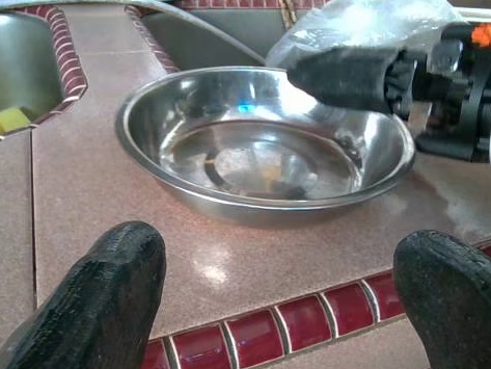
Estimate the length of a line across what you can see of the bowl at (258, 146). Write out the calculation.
True size ≈ 12.7 cm
Edge pixels: (116, 122), (407, 171)
Apparent size = √((407 - 116)² + (171 - 122)²) = 295 px
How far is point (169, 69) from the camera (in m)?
0.327
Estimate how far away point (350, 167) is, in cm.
22.9
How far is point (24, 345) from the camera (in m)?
0.060
